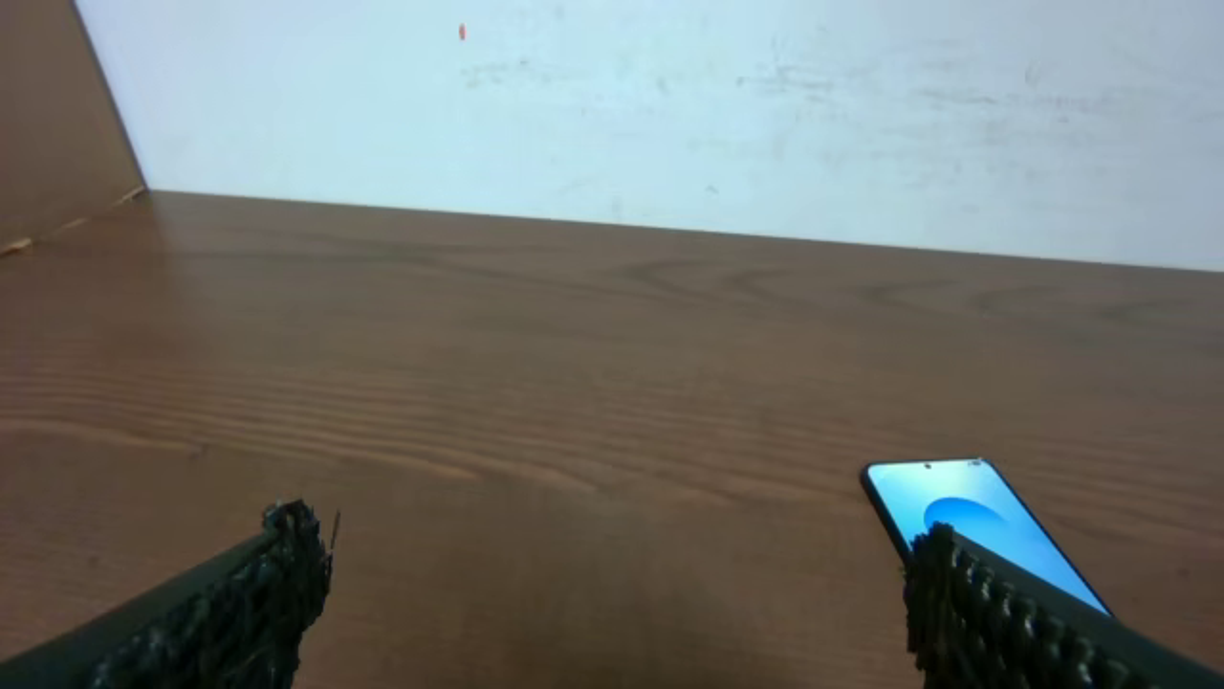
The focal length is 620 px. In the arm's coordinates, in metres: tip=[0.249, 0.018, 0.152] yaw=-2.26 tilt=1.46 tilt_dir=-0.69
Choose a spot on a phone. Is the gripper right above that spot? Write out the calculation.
Phone: at (953, 490)
Where the gripper would land: below the image
Gap right in the image ≈ 0.181 m
Gap up in the image ≈ 0.167 m
Image right, in the arm's axes = (cos(yaw), sin(yaw)) = (cos(-2.26), sin(-2.26)) = (-0.636, -0.772)
Image up, in the arm's axes = (-sin(yaw), cos(yaw)) = (0.772, -0.636)
Move = gap right × image right + gap up × image up = 0.181 × (-0.636, -0.772) + 0.167 × (0.772, -0.636) = (0.014, -0.246) m
Target = tip + move = (0.249, 0.018) + (0.014, -0.246) = (0.263, -0.228) m
Length of the move = √(0.014² + (-0.246)²) = 0.246 m
Lined up (within 0.02 m)? 0.246 ≥ 0.02, so no
